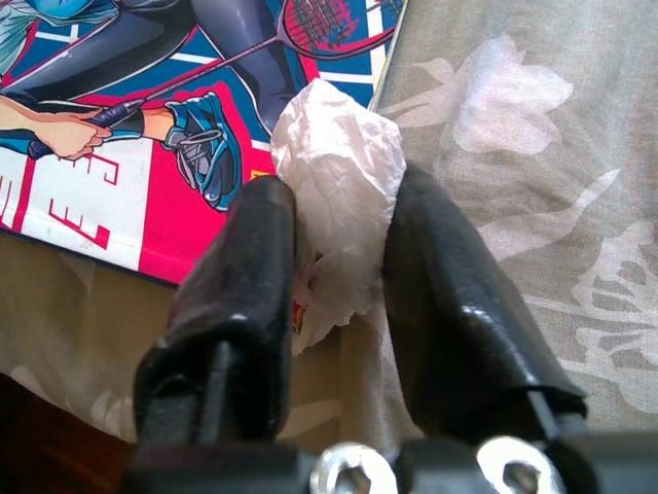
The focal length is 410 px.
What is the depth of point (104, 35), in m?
0.146
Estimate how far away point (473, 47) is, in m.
0.120
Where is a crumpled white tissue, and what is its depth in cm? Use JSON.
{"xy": [340, 176], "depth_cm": 7.9}
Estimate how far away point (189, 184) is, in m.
0.122
